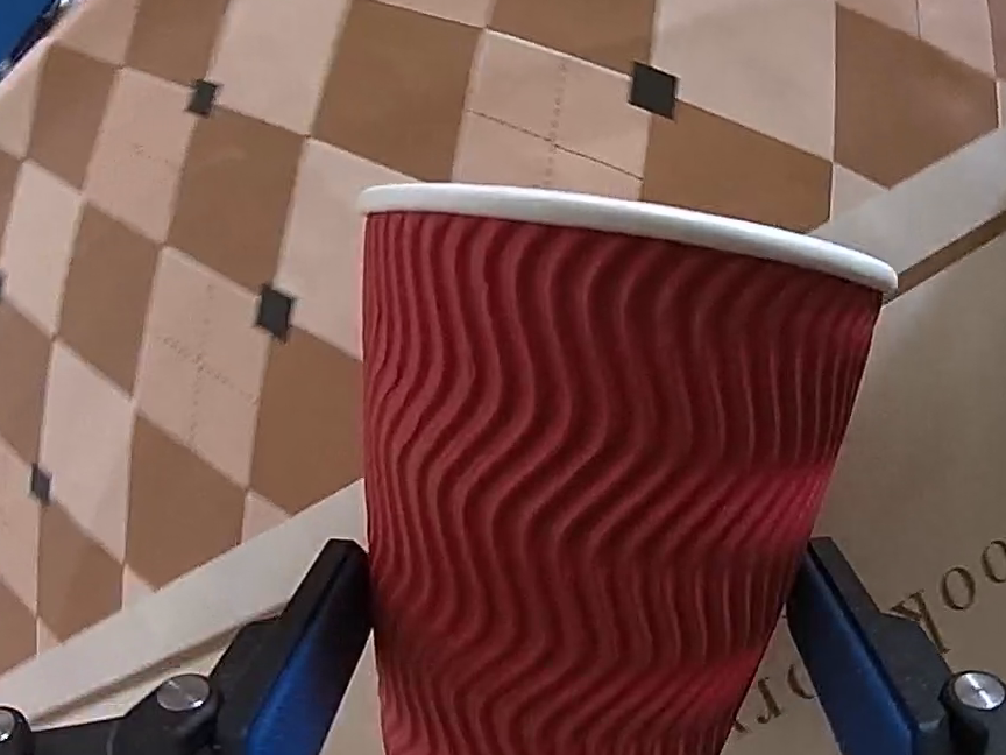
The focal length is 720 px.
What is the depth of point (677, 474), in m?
0.085
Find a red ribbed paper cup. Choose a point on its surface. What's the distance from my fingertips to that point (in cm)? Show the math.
Where the fingertips would meet: at (574, 544), depth ≈ 13.1 cm
Red ribbed paper cup: at (607, 395), depth ≈ 8.2 cm
Ahead = object depth - fingertip depth = 8.2 - 13.1 = -4.9 cm
Right of the fingertips ≈ 0.4 cm
Down from the fingertips ≈ -3.0 cm
Straight-line distance = √(ahead² + right² + down²) = √((-4.9)² + 0.4² + (-3.0)²) = 5.8 cm
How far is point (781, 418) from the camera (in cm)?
8.7
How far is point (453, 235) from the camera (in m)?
0.083
